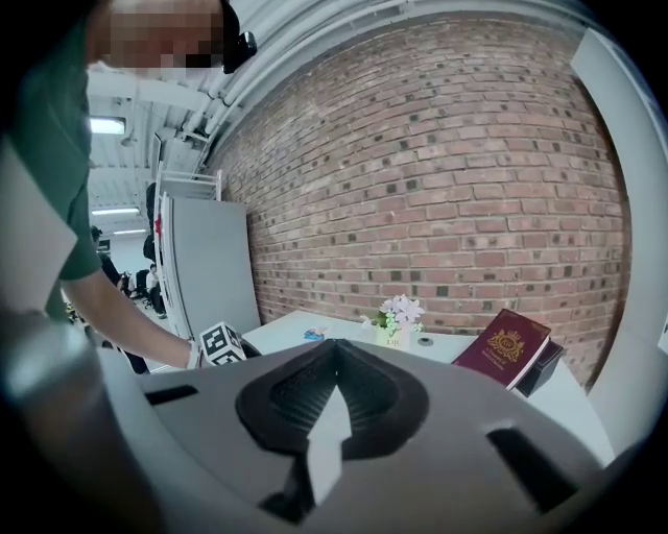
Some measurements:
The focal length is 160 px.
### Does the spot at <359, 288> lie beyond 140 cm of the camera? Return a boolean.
false

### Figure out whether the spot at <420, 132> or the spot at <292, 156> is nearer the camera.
The spot at <420, 132> is nearer the lens.

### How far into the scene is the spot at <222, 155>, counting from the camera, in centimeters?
Depth: 138.8 cm.

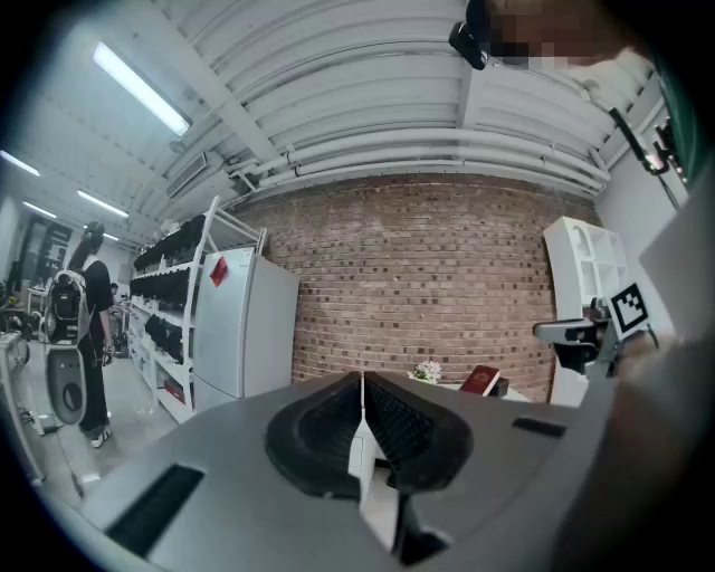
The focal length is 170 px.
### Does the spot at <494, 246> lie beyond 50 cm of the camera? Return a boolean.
true

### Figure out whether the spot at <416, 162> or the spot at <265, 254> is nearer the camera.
The spot at <416, 162> is nearer the lens.

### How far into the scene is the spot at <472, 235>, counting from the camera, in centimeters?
Depth: 117.2 cm.

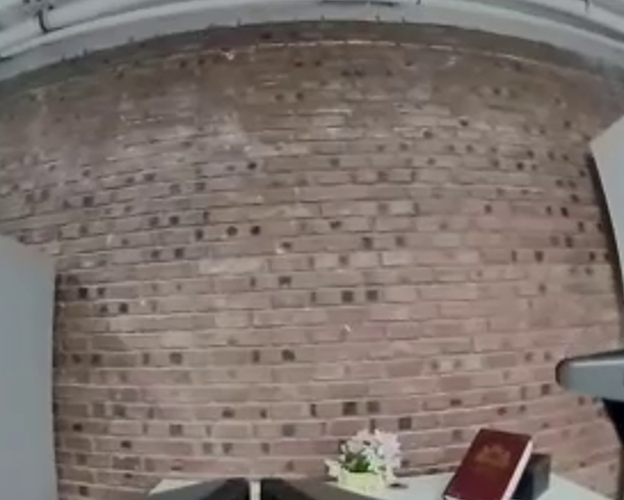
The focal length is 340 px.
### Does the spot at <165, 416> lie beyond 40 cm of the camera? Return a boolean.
true

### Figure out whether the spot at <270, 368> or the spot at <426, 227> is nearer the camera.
The spot at <270, 368> is nearer the lens.

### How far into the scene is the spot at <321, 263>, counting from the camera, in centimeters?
Depth: 112.2 cm.

